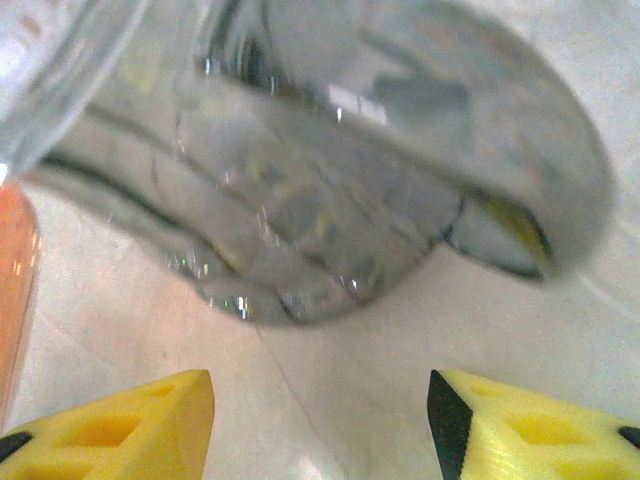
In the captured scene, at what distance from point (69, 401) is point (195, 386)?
137mm

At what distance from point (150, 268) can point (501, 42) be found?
0.156 metres

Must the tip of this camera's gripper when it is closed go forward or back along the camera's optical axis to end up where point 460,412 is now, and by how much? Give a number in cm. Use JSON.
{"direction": "back", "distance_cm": 1.9}

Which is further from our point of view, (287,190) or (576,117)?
(287,190)

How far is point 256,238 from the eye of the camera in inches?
5.68

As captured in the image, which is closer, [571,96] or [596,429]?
[596,429]

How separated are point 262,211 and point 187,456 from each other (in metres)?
0.087

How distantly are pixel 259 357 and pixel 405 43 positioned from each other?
4.63 inches

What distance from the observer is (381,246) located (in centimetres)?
12.0

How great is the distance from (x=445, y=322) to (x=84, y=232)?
0.187 meters

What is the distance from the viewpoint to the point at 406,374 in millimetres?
107

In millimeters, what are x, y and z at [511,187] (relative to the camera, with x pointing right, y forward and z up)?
(53, 105, 15)

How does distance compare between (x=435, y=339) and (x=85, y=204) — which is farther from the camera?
(x=85, y=204)

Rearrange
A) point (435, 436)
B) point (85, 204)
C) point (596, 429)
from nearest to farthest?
point (596, 429) < point (435, 436) < point (85, 204)

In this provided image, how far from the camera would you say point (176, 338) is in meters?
0.154

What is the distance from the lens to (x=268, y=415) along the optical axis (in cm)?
12.5

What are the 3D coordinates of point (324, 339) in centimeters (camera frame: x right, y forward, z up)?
(0.3, 12.2, -3.0)

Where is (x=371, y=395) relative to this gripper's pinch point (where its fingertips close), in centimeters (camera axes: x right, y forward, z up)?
(1.4, 1.8, -0.8)

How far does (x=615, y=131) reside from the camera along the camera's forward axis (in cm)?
9.6

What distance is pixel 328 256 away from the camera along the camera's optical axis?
12.8 centimetres

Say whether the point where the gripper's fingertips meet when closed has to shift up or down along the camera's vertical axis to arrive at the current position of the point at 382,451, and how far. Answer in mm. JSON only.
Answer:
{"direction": "down", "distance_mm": 22}

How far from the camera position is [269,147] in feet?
0.489

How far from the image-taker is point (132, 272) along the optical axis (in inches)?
6.96

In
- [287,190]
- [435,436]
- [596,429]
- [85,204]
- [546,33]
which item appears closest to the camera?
[596,429]

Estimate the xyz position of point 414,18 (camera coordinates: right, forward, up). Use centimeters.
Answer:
(3.4, 13.4, 7.7)

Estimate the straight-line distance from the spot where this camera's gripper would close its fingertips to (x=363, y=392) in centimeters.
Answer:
2.4

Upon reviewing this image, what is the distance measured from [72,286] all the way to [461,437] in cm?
19.7
